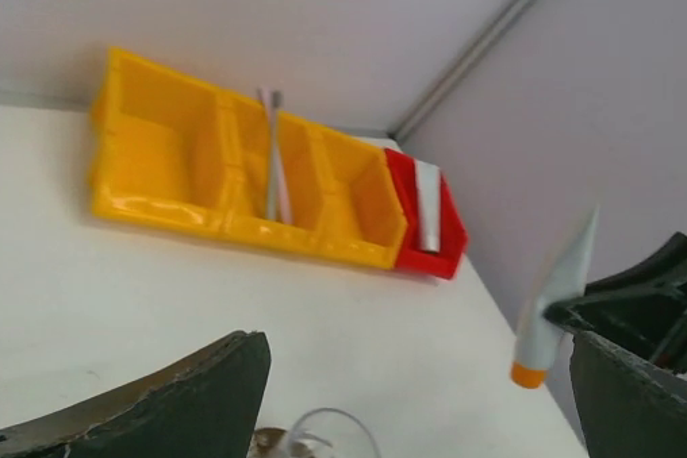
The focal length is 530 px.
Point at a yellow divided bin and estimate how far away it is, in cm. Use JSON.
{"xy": [180, 157], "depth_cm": 61.2}
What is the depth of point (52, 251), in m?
0.466
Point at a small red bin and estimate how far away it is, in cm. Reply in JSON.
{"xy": [438, 265], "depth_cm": 77.0}
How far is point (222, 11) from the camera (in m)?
0.587
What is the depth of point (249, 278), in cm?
59.1
